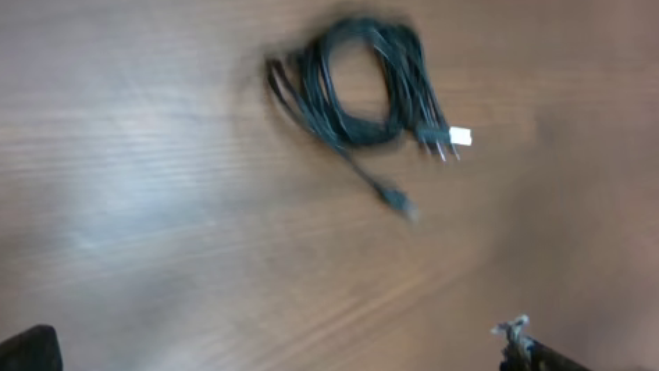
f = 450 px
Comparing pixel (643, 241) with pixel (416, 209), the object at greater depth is pixel (643, 241).
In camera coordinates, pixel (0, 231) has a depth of 0.234 metres.
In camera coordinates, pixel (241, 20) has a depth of 0.317 metres.
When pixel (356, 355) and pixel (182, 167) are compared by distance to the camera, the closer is pixel (182, 167).
